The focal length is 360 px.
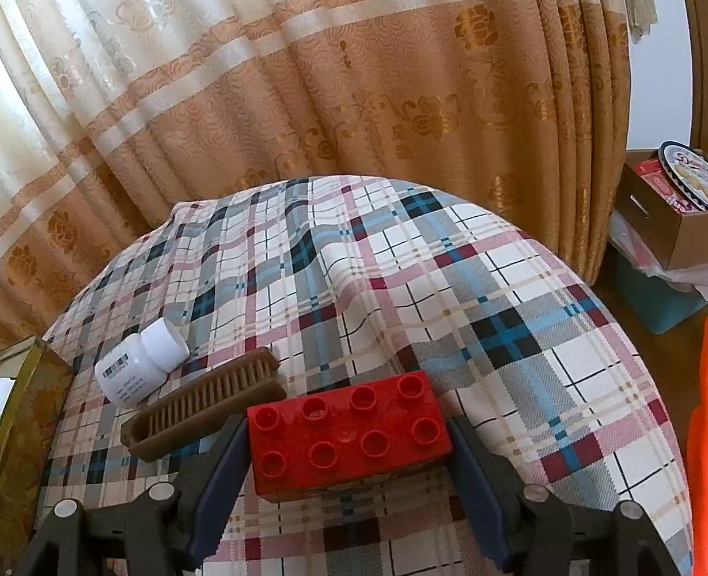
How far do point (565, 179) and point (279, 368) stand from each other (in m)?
0.604

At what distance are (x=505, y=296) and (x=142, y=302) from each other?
0.889 feet

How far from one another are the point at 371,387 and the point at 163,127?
480mm

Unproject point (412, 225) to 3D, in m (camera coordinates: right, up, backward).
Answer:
(0.033, 0.036, -0.197)

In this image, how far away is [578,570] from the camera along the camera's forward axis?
2.42 inches

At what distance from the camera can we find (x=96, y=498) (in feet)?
0.458

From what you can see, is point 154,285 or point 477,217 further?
point 154,285

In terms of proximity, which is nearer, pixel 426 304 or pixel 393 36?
pixel 426 304

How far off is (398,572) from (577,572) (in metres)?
0.057

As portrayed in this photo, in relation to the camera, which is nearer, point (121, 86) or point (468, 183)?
point (121, 86)

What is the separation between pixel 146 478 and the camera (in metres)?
0.142

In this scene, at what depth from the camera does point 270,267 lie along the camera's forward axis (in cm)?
22.6

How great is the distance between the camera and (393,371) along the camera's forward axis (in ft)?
0.450

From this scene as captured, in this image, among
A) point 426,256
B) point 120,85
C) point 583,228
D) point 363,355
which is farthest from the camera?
point 583,228

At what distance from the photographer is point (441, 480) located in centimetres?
10.2

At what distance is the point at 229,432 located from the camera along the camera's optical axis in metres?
0.096

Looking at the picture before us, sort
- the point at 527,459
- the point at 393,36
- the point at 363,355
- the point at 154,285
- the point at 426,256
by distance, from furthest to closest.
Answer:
the point at 393,36 → the point at 154,285 → the point at 426,256 → the point at 363,355 → the point at 527,459

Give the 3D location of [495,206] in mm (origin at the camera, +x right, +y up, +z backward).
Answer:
(283, 169, -660)

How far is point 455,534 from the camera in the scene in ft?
0.284

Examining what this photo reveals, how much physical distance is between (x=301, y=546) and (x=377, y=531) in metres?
0.030

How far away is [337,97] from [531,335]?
1.412 ft

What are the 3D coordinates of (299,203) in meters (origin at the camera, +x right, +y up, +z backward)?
(-0.040, 0.063, -0.256)

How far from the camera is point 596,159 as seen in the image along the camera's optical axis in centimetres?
51.2
